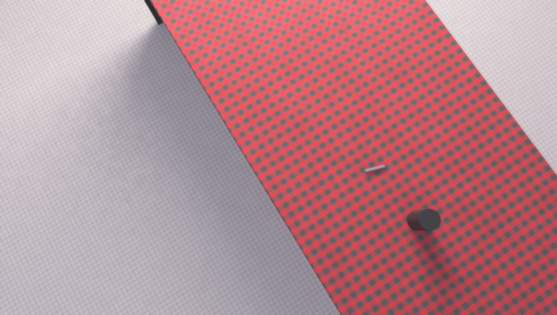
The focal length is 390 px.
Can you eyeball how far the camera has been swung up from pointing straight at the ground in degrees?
10
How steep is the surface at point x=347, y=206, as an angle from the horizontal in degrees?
0
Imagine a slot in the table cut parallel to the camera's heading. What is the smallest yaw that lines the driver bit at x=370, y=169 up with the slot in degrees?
77
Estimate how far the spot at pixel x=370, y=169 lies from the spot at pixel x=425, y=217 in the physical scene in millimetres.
150
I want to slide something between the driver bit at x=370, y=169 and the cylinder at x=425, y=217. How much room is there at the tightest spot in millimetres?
107
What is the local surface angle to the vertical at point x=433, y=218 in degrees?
90
